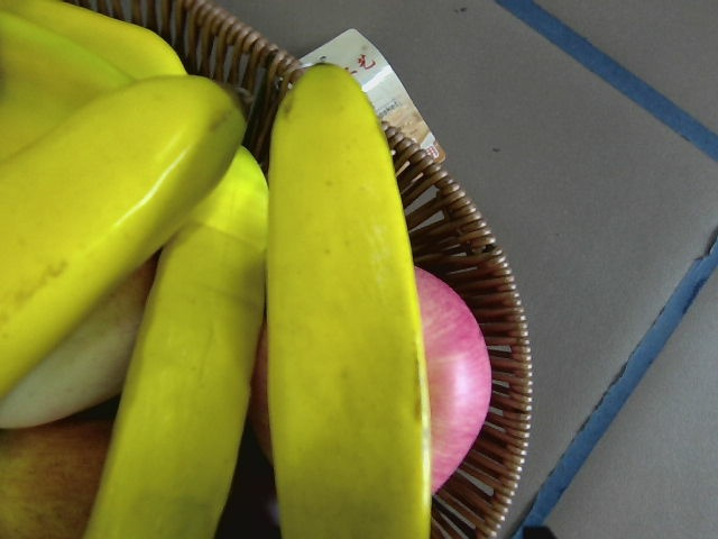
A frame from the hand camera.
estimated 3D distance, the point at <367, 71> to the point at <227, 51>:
62 mm.
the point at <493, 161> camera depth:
232 mm.
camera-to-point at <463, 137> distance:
231 mm.
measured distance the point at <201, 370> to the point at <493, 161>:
156 mm.
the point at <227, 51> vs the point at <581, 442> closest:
The point at <227, 51>.
